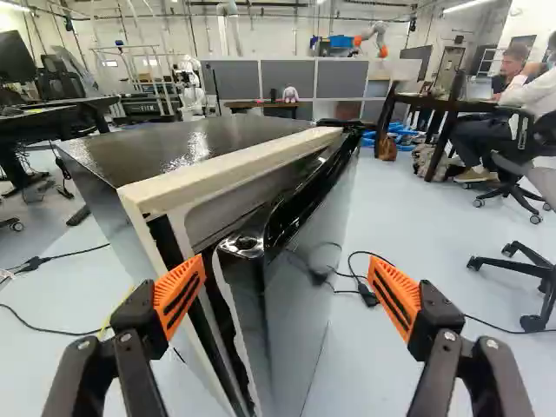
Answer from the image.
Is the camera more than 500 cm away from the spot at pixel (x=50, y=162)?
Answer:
Nope.
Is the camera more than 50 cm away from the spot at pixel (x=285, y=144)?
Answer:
Nope.
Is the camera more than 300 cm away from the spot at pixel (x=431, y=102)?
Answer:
Nope.
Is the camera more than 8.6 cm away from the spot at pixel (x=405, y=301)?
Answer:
Yep.
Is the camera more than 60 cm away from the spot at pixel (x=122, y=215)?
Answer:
Nope.
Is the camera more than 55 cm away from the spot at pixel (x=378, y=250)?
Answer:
Yep.
